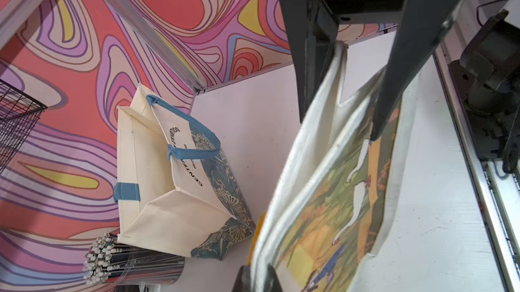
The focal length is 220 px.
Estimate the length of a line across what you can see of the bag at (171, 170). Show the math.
Actual size ~ 25.8 cm
Edge pixels: (117, 168), (232, 174)
Size in pixels = sqrt((232 - 117)**2 + (174 - 168)**2) = 115 px
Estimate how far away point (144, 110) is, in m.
0.500
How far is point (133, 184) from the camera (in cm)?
38.6
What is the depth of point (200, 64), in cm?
78.4
